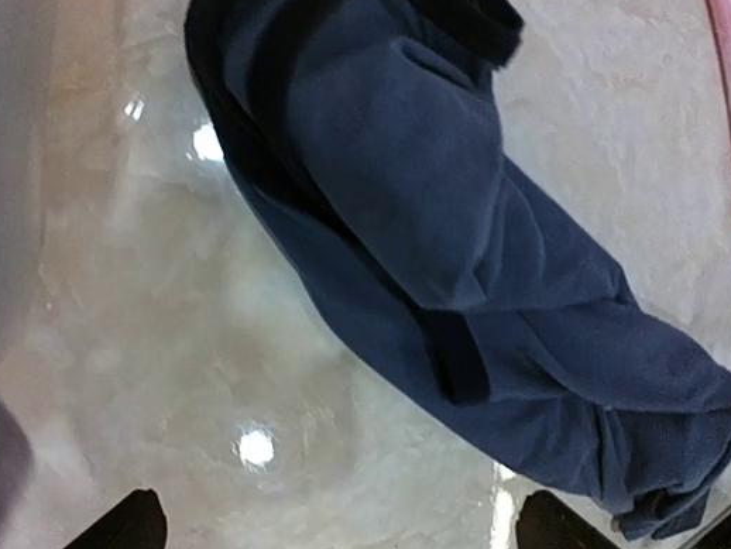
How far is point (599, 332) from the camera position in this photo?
23.1 cm

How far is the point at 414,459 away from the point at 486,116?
0.177m

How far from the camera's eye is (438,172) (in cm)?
15.2

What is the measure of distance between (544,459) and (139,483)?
0.728ft

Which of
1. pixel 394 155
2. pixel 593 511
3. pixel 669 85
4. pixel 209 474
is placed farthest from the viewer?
pixel 593 511

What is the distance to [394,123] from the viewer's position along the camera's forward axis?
0.151 m

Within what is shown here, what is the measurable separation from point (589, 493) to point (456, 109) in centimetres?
26.6

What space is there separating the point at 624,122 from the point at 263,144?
217 mm

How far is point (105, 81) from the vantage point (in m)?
0.163

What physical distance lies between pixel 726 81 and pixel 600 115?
0.534 ft

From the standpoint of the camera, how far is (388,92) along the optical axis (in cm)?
15.1

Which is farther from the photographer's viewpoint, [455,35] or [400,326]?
[400,326]

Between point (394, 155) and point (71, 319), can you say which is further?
point (71, 319)

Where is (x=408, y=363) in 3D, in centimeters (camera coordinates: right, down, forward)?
(2.0, 4.0, 21.6)

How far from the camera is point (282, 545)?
0.754 feet

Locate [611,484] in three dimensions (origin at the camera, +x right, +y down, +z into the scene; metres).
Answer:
(0.165, 0.138, 0.270)

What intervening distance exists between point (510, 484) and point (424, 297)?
0.177 metres

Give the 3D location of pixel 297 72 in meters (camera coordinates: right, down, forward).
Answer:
(-0.021, -0.063, 0.141)

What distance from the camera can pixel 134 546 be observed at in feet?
0.246

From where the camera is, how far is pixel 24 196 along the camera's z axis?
0.160m

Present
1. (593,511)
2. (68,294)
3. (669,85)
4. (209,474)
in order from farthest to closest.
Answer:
(593,511) > (669,85) > (209,474) > (68,294)

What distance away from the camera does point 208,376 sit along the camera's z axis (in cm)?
20.1

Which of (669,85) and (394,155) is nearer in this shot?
(394,155)
